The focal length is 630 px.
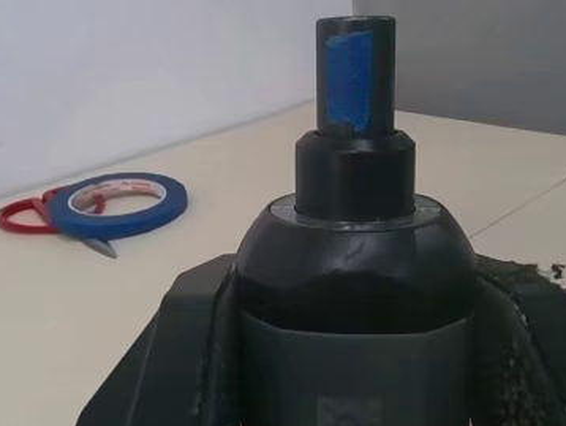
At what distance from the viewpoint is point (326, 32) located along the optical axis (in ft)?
0.249

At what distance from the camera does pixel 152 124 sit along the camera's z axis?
2.199ft

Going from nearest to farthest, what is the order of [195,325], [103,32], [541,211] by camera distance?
[195,325] → [541,211] → [103,32]

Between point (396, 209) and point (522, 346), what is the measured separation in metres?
0.023

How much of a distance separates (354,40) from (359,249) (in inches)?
0.99

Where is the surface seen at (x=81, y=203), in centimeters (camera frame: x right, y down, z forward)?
(-16.5, -0.8, 51.7)

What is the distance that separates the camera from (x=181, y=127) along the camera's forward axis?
694 mm

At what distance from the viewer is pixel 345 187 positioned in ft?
0.259

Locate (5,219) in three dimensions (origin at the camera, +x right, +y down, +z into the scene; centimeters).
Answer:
(-22.8, 0.5, 51.7)

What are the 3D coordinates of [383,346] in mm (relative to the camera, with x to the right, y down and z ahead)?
(12, 16, 75)

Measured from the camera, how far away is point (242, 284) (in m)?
0.083

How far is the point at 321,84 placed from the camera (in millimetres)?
79

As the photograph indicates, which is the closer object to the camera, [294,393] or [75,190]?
[294,393]

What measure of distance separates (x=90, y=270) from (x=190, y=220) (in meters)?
0.092

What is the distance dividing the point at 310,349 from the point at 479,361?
0.023 metres

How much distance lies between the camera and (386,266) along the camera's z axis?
0.075m

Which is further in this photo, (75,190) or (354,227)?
(75,190)

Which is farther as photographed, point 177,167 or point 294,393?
point 177,167

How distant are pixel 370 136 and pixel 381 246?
1.4 centimetres

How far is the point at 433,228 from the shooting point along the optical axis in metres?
0.080

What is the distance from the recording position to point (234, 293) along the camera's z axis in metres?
0.085

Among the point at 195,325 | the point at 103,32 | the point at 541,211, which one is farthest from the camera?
the point at 103,32
